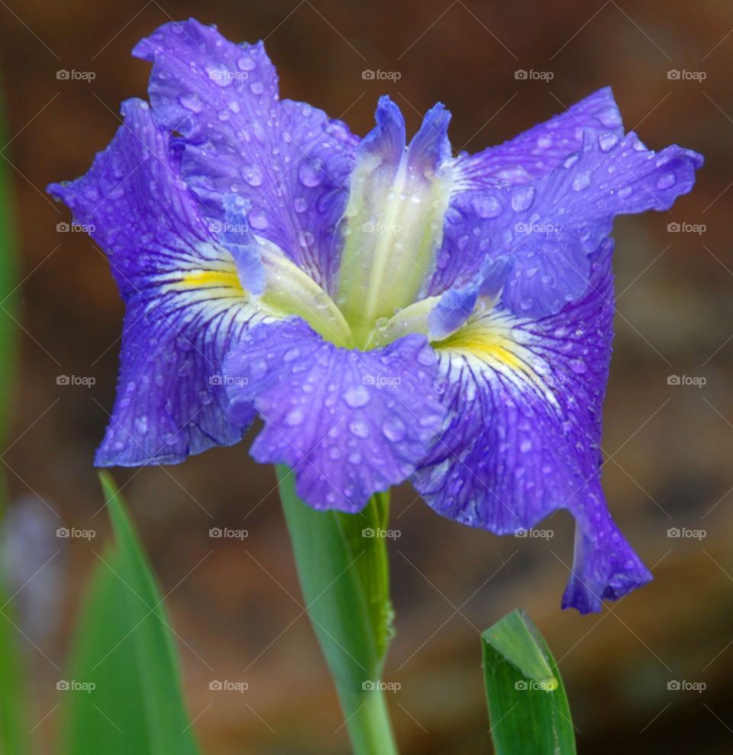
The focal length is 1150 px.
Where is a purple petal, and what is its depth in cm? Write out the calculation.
Location: (532, 428)
Edges: (526, 318), (575, 605)
Apparent span = √((575 − 526)² + (605 − 318)²) = 291 px
Physical span ≈ 4.9 cm
Depth = focal length × physical span / apparent span = 1150 × 4.9 / 291 = 19.4 cm
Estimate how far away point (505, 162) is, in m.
0.229
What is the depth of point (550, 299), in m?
0.200
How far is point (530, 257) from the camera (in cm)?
20.0
